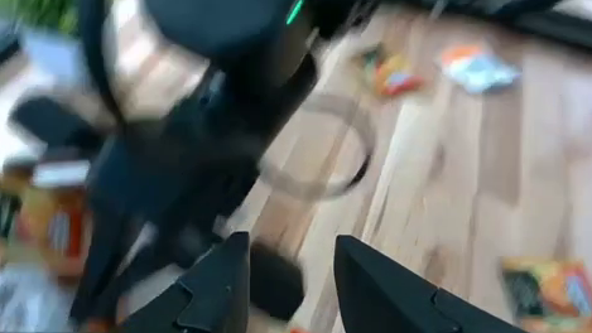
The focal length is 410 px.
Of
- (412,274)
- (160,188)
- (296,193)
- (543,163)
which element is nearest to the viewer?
(412,274)

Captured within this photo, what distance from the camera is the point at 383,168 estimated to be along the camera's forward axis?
1.360 ft

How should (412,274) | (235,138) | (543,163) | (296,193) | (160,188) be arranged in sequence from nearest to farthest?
(412,274), (160,188), (235,138), (296,193), (543,163)

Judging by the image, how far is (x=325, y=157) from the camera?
41.5cm

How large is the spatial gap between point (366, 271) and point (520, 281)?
33.2 cm

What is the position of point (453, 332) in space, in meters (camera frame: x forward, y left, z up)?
(0.060, -0.023, -0.024)

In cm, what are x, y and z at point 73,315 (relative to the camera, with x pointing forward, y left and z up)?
(22.7, 13.1, -8.8)

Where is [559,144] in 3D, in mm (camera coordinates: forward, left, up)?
(478, -292, 24)

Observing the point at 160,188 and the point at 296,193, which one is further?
the point at 296,193

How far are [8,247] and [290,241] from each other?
0.209 metres

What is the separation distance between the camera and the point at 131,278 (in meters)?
0.222

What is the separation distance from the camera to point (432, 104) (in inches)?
19.45

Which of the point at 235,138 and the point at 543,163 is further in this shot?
the point at 543,163

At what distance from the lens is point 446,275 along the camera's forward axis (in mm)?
349

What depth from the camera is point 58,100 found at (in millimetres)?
213

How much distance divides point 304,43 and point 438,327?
0.160 m

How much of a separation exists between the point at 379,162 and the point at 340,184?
0.053m

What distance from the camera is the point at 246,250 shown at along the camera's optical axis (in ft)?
0.304

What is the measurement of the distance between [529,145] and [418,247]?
204mm

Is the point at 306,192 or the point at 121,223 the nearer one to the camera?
the point at 121,223

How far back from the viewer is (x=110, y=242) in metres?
0.217

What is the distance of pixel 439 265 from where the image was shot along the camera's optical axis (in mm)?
353

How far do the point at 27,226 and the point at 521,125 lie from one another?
504 millimetres
